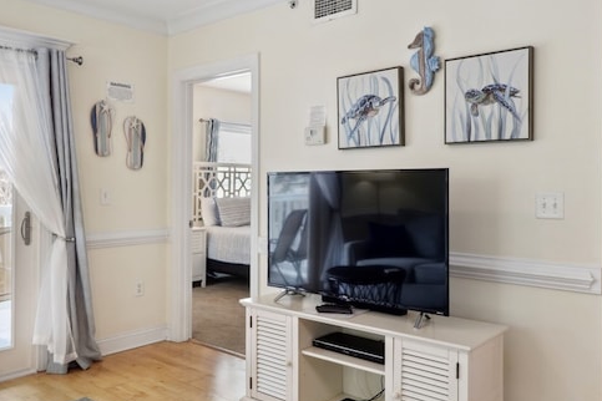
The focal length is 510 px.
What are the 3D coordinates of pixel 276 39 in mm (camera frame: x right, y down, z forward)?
(-165, -1076, 3445)

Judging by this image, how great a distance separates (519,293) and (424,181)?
2.35 ft

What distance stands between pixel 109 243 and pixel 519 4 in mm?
3145

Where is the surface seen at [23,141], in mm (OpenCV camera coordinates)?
(-1788, -381, 3366)

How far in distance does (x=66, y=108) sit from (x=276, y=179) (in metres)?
1.66

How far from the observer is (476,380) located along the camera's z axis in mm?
2097

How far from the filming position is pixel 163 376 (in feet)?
11.3

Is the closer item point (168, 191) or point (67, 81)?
point (67, 81)

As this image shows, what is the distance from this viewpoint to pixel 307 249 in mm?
2764

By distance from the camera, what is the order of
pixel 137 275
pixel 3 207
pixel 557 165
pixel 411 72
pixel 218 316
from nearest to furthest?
pixel 557 165 < pixel 411 72 < pixel 3 207 < pixel 137 275 < pixel 218 316

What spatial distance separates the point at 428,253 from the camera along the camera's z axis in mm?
2311

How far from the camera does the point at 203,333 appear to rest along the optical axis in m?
4.46

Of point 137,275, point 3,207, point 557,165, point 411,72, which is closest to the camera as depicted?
point 557,165

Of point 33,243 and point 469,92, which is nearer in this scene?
point 469,92

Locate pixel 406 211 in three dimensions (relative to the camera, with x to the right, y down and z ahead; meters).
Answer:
(0.49, 0.05, 2.38)

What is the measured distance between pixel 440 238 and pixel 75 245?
2.55 metres

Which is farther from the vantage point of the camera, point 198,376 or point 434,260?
point 198,376

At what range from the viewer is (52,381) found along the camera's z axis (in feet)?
11.0

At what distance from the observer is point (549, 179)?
2314 millimetres

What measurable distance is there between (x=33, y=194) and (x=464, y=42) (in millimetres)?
2811

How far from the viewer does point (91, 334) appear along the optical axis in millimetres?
3646

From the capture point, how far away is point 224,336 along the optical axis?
4.35m

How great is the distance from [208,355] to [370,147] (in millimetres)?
2055
